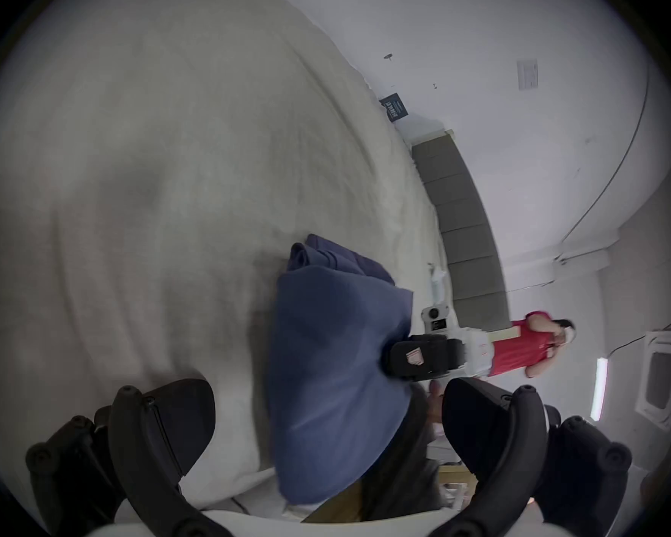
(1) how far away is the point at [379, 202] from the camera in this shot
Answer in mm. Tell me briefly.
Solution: The point at [379, 202] is at a depth of 344mm.
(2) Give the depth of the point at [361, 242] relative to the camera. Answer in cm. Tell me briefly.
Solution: The distance between the lens and the point at [361, 242] is 24.1cm.
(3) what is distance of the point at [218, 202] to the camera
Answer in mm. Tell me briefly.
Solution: The depth of the point at [218, 202] is 92mm.
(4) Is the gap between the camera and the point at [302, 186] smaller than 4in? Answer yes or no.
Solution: no
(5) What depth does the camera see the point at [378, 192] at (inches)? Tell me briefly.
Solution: The estimated depth of the point at [378, 192] from the camera is 13.8in.
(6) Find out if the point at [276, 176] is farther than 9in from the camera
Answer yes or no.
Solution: no
